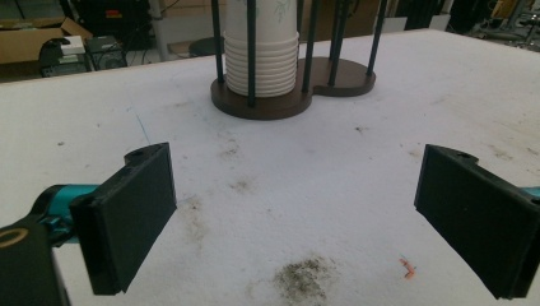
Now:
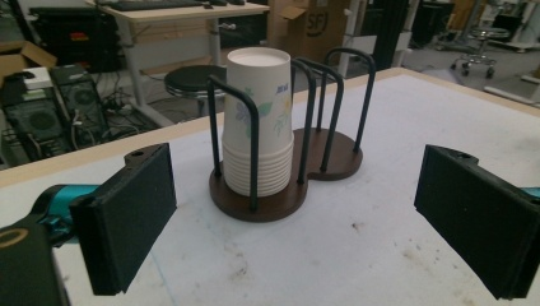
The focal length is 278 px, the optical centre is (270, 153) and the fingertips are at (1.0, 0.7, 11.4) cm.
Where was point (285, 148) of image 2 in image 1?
[289, 41]
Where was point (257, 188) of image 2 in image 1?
[256, 84]
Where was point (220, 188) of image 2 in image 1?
[223, 92]
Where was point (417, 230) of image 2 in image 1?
[427, 137]
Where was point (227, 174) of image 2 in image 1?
[227, 72]
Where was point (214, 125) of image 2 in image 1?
[216, 17]
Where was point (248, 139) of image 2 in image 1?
[245, 21]
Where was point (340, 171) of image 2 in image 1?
[350, 86]
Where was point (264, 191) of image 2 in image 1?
[263, 91]
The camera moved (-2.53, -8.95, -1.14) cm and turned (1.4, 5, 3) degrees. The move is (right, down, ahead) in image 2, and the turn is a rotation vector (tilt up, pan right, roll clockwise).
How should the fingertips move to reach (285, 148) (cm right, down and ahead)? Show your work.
In image 1: (289, 41)
Lens distortion: small
With the camera's turn undone = (289, 41) rotated by (-1.4, -5, -3) degrees = (259, 49)
Shift in y = 49 - 148 = -99 px
Pixels from centre = 49 - 153 = -104 px
Depth = (focal length * move down - pixels from centre * move ahead) / shift = (278 * (-8.95) - (-104) * (-1.14)) / (-99) = (-2488.1 - 118.56) / (-99) = -2606.66 / (-99) = 26.3 cm
Right of the camera = (x - centre x) * depth / focal length = (285 - 270) * 26.3 / 278 = 1.4 cm
Down from the camera = (y - centre y) * depth / focal length = (148 - 153) * 26.3 / 278 = -0.5 cm
From the fingertips = (right, down, depth) - fingertips = (1.4, -0.5, 26.3) - (1.0, 0.7, 11.4) = (0.4, -1.2, 14.9) cm
Would closing now pinch that exact spot? no
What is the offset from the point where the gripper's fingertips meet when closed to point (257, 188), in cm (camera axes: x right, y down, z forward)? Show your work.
In image 1: (256, 84)
Lens distortion: small
With the camera's turn undone = (256, 84) rotated by (-1.4, -5, -3) degrees = (228, 92)
Shift in y = 92 - 188 = -96 px
Pixels from centre = 92 - 153 = -61 px
Depth = (focal length * move down - pixels from centre * move ahead) / shift = (278 * (-8.95) - (-61) * (-1.14)) / (-96) = (-2488.1 - 69.54) / (-96) = -2557.64 / (-96) = 26.6 cm
Right of the camera = (x - centre x) * depth / focal length = (257 - 270) * 26.6 / 278 = -1.2 cm
Down from the camera = (y - centre y) * depth / focal length = (188 - 153) * 26.6 / 278 = 3.3 cm
From the fingertips = (right, down, depth) - fingertips = (-1.2, 3.3, 26.6) - (1.0, 0.7, 11.4) = (-2.2, 2.6, 15.2) cm
Would closing now pinch that exact spot? no
